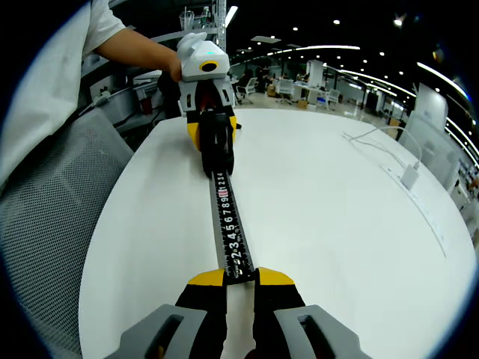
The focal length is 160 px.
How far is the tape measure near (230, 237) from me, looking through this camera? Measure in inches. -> Looks like 5.5 inches.
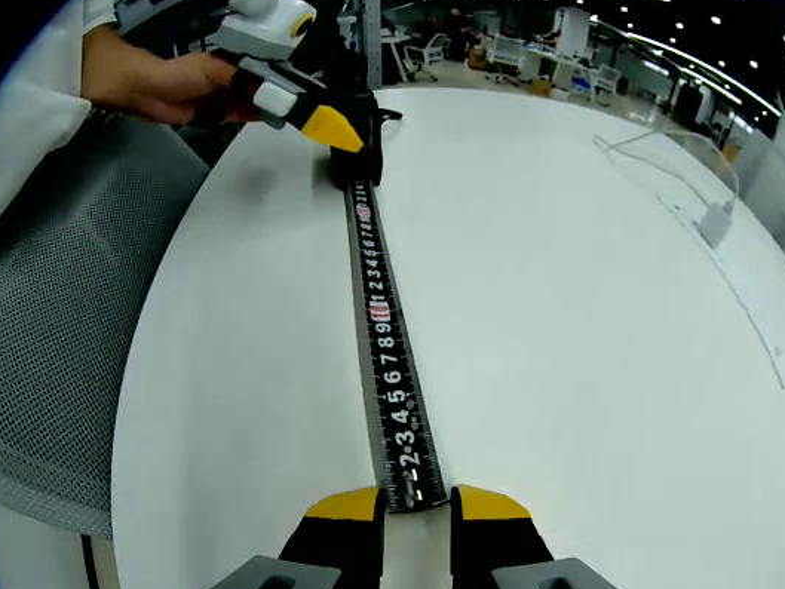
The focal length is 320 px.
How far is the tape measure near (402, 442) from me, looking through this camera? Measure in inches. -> Looks like 5.1 inches.
